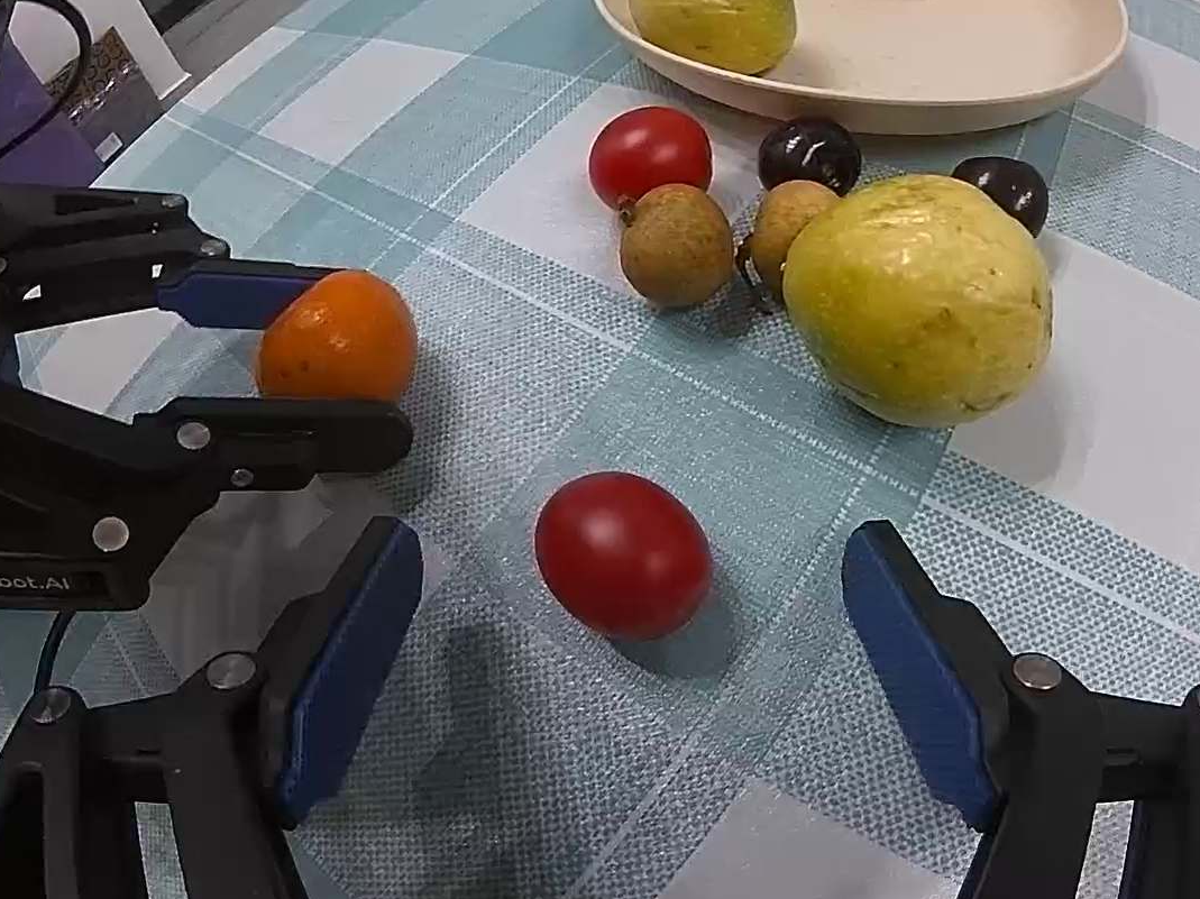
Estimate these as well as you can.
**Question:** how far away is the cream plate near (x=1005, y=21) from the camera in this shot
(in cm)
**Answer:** approx. 21.2 cm

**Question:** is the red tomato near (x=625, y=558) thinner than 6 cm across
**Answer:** yes

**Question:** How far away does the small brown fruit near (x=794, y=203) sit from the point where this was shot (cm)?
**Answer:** approx. 14.9 cm

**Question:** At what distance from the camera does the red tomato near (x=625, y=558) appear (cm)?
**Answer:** approx. 10.7 cm

